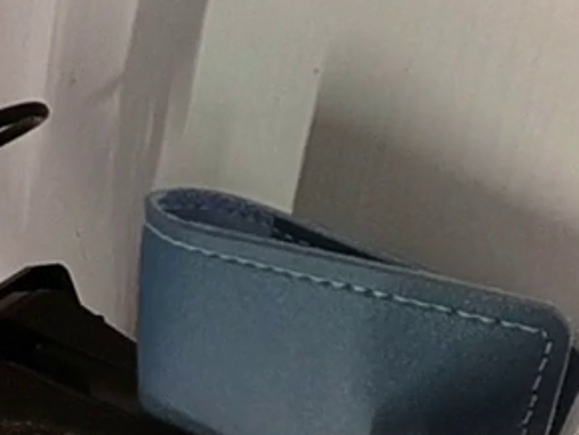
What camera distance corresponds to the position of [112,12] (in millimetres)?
216

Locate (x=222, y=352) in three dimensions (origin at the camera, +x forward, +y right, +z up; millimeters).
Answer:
(114, -11, -23)

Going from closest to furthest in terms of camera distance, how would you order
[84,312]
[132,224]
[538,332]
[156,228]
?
[538,332], [156,228], [84,312], [132,224]

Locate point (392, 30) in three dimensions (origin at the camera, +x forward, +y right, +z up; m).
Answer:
(0.120, 0.019, 0.034)

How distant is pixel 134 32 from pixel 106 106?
0.031 m

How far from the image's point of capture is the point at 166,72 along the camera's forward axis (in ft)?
0.616

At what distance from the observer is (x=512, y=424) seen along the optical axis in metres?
0.093

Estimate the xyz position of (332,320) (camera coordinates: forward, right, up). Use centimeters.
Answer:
(10.4, 0.6, -1.6)

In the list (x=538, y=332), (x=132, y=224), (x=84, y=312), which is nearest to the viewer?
(x=538, y=332)

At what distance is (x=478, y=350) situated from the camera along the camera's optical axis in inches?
3.70

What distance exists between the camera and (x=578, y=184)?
9.4cm

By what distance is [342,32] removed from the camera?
131mm

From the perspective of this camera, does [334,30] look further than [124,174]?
No

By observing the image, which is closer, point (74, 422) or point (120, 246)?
point (74, 422)

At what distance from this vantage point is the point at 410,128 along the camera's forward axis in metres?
0.119

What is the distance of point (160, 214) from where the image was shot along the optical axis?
0.116 m

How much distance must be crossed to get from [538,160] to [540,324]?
0.083 ft

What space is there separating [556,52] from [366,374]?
5.7 centimetres

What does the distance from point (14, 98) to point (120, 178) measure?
133 millimetres

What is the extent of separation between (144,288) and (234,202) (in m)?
0.023

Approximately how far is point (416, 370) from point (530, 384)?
0.017 metres

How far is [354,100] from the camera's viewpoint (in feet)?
0.425

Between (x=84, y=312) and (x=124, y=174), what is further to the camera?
(x=124, y=174)
